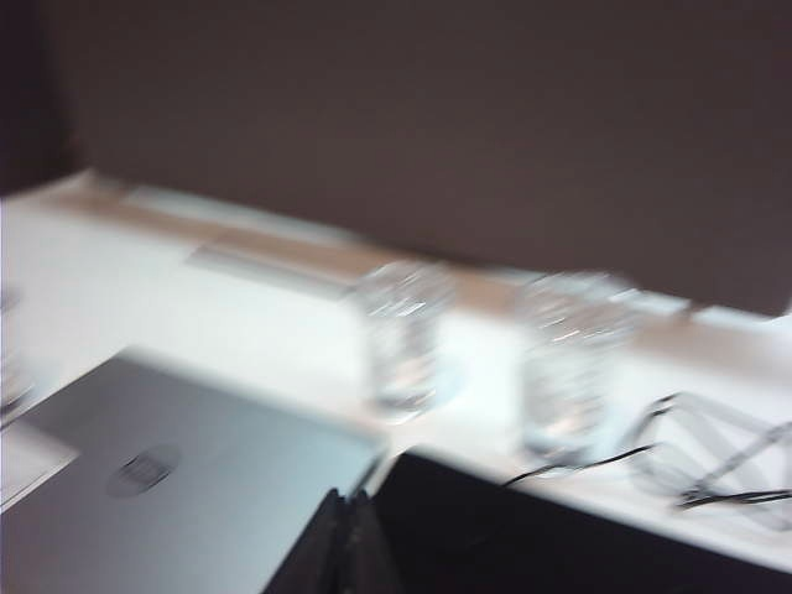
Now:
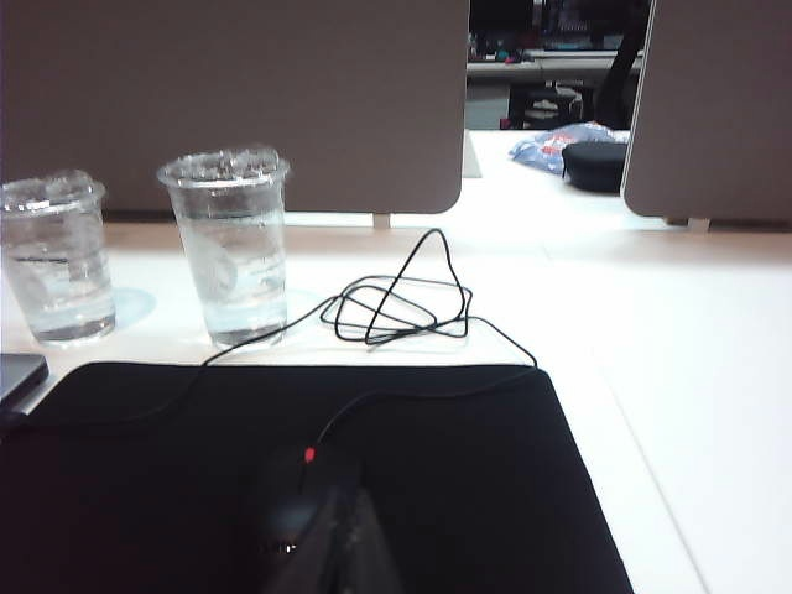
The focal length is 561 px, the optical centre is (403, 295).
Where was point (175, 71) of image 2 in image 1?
[508, 145]
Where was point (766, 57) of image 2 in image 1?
out of view
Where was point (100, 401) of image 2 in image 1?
[429, 497]
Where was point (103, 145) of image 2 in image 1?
[427, 199]
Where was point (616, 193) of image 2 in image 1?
out of view
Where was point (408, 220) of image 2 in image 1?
[718, 315]
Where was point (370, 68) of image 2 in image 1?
[721, 165]
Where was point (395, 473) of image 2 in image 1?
out of view
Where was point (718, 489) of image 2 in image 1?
out of view
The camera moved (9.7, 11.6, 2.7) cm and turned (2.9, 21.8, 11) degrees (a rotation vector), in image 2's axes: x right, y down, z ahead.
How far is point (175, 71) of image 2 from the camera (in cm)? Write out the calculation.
Same point in image 1: (508, 145)
Lens distortion: small
Without the rotation = (508, 145) rotated by (-2.9, -21.8, -11) degrees = (265, 177)
Parallax in y = 177 − 71 = 106 px
Pixels from centre = 177 − 295 = -118 px
Depth = (focal length × move down − pixels from centre × move ahead) ÷ parallax = (561 × 11.6 − (-118) × 2.7) ÷ 106 = (6507.6 − (-318.6)) ÷ 106 = 6826.2 ÷ 106 = 64.4 cm
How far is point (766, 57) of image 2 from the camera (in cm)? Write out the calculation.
Same point in image 1: out of view, so can't triangulate
Depth ≈ 61.3 cm
